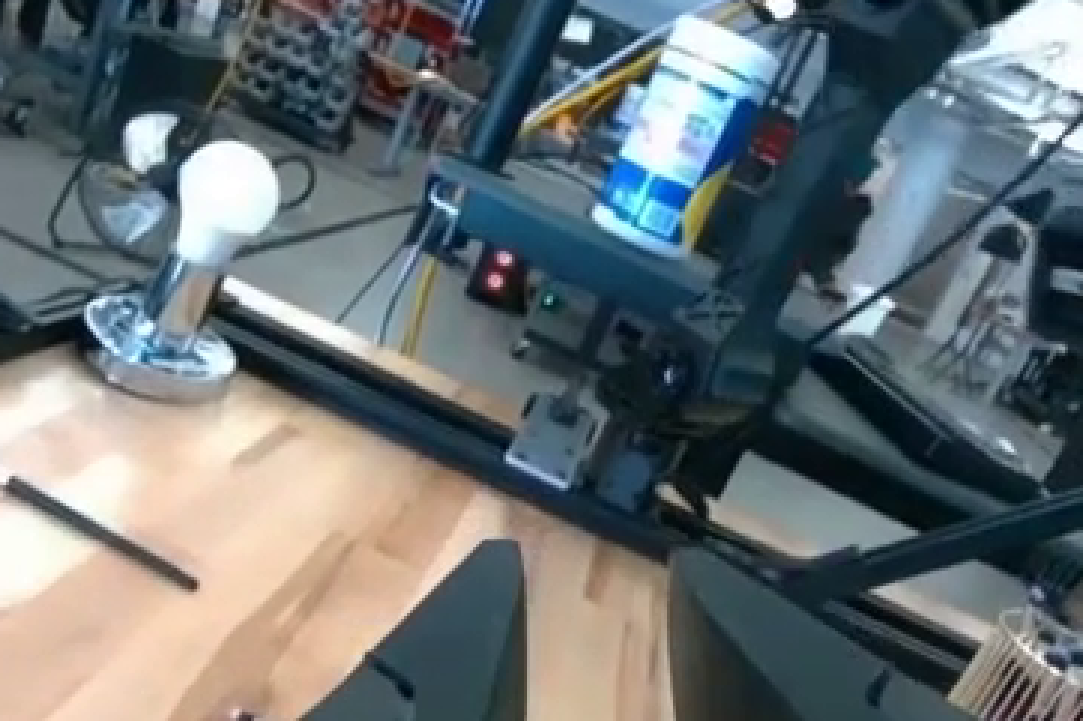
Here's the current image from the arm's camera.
1. If one arm comes in from the left edge of the photo and another from the right, which arm is nearer to the white bulb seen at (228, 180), right or left?
left
2. Suppose a fan blew on the white bulb from the side that faces the centre of the picture. Which way would it get pushed, right or left?
left
